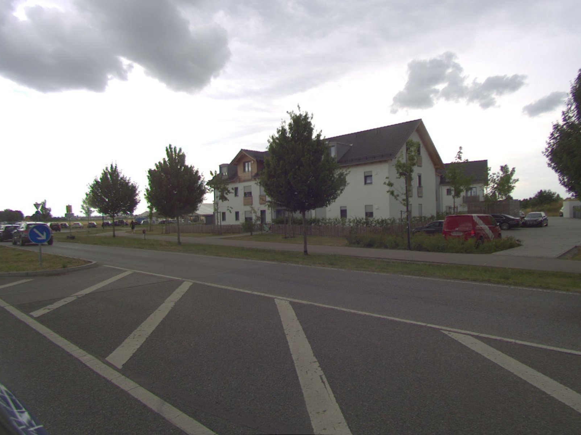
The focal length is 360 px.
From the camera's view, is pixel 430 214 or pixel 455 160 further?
pixel 430 214

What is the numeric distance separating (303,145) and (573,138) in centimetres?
1002

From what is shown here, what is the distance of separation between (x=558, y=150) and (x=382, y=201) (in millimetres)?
20094

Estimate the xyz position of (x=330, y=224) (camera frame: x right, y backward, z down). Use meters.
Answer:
(3.28, -29.72, 0.58)

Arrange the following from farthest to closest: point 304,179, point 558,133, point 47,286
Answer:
point 304,179 > point 558,133 > point 47,286

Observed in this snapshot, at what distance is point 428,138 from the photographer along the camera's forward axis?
34.7m

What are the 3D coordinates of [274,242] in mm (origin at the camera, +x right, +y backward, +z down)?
(-1199, -27159, 1801)

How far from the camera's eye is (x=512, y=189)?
44.4m

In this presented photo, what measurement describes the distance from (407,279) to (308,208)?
8.99 m

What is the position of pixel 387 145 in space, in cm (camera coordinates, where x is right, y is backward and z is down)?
(857, -3172, -618)

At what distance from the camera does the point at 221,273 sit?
10.3 m

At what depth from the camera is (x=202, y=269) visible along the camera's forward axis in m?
11.2

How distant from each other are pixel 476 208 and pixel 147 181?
33.6 metres

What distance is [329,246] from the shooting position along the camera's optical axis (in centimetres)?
2333

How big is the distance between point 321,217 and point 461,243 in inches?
672

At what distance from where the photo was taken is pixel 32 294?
24.9 feet

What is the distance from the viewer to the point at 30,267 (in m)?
11.8

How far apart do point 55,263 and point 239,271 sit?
6.92 meters

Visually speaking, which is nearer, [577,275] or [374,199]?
[577,275]

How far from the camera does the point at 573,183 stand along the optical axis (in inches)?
415

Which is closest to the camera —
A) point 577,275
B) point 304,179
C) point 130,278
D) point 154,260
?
point 130,278

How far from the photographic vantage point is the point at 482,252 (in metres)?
17.6

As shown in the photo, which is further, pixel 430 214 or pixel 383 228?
pixel 430 214
